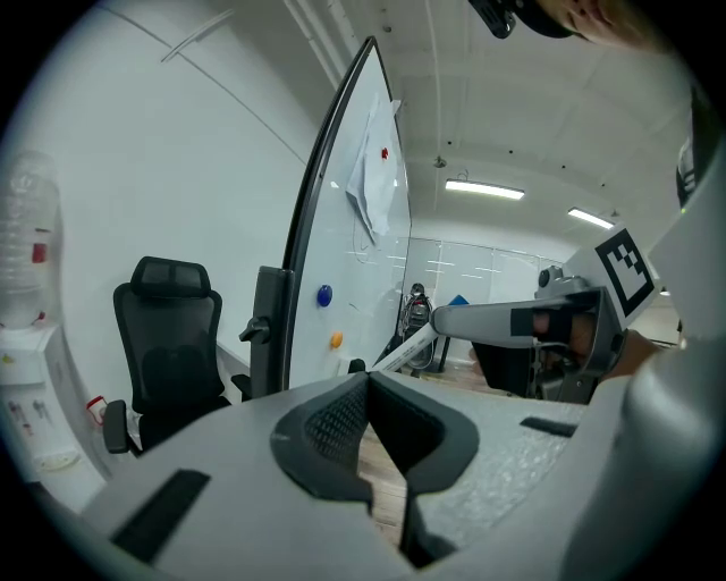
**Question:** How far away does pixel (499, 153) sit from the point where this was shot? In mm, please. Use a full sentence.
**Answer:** In camera coordinates, pixel (499, 153) has a depth of 2040 millimeters.

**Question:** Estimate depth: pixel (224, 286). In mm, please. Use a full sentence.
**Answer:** From the lens, pixel (224, 286) is about 861 millimeters away.

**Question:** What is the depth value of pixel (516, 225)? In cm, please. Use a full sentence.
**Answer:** Looking through the camera, pixel (516, 225) is about 280.6 centimeters away.

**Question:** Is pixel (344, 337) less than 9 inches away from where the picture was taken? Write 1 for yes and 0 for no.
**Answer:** 0

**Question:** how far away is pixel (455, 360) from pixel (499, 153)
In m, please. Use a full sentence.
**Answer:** The real-world distance between pixel (499, 153) and pixel (455, 360) is approximately 3.939 meters.

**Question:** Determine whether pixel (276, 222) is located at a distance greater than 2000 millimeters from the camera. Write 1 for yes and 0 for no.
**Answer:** 0

